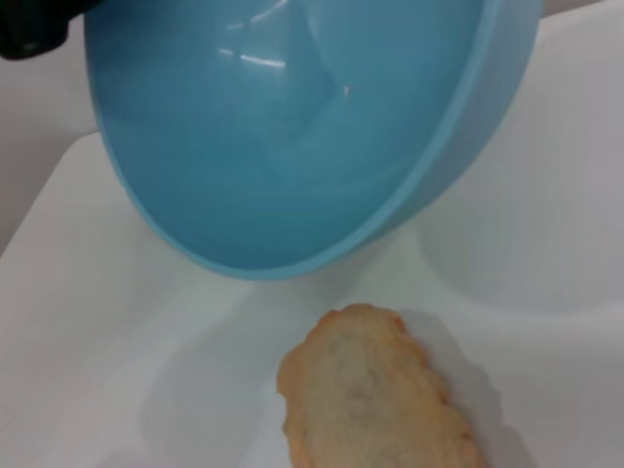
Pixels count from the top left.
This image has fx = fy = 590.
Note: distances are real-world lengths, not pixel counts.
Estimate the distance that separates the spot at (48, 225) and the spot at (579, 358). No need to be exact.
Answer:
Approximately 547mm.
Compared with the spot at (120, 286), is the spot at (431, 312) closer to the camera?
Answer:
Yes.
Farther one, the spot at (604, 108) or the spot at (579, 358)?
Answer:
The spot at (604, 108).
